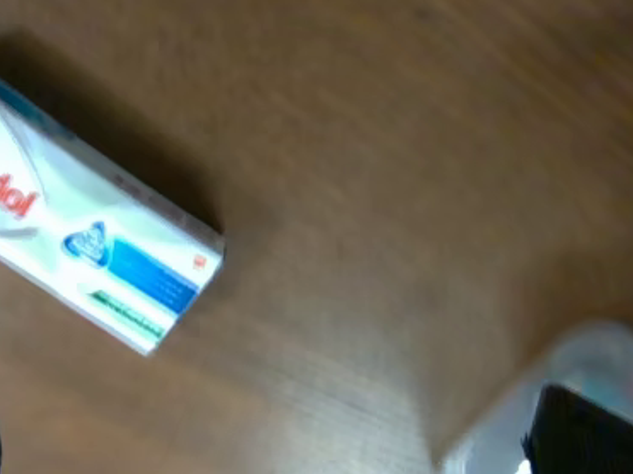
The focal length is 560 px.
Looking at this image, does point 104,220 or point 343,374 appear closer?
point 104,220

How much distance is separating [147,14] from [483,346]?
0.20m

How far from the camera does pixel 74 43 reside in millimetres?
193

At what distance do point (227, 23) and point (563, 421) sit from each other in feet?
0.54

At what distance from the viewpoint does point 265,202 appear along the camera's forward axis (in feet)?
0.72

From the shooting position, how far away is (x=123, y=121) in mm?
204

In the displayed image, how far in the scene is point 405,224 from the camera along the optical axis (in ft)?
0.75

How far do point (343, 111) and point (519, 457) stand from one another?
18.9 centimetres

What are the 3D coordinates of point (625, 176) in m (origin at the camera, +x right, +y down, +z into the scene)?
(0.122, -0.024, 0.228)

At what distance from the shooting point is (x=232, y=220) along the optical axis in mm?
222

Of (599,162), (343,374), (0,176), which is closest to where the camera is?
(0,176)

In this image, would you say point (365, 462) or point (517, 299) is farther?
point (365, 462)

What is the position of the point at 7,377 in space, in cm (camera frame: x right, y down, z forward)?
(-14.0, 6.4, 24.1)

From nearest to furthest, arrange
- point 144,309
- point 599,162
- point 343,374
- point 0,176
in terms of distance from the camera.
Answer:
point 0,176 < point 144,309 < point 599,162 < point 343,374

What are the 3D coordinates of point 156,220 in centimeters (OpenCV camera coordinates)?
(-5.7, -0.6, 19.2)

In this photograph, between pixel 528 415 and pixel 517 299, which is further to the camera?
pixel 528 415

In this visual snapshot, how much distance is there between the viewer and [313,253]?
0.23 metres

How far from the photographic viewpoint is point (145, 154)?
0.687 ft

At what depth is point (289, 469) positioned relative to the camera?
0.888 ft

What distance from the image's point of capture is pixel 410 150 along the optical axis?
0.714 feet

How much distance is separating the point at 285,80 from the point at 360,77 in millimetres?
28

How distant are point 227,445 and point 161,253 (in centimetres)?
11.6
